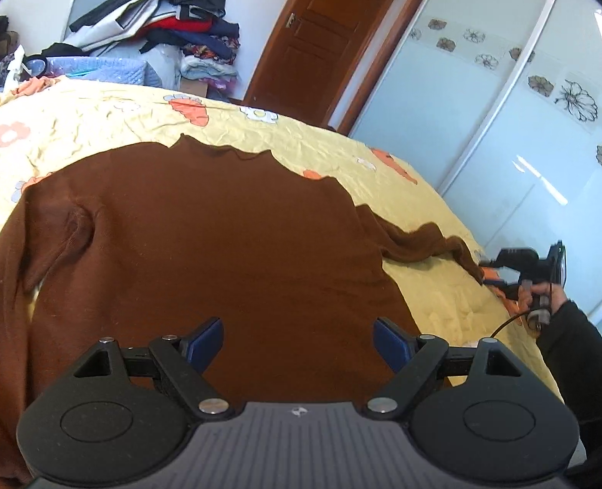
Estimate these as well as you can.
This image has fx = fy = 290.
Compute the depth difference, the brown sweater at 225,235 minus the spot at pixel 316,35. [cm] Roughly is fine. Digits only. -174
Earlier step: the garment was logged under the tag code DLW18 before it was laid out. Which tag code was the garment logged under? The garment was logged under tag code DLW18.
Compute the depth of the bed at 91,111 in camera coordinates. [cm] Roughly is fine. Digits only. 38
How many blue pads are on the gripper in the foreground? Two blue pads.
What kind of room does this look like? It looks like a bedroom.
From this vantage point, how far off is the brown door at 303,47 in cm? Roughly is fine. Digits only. 209
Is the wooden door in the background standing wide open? No, the wooden door is closed.
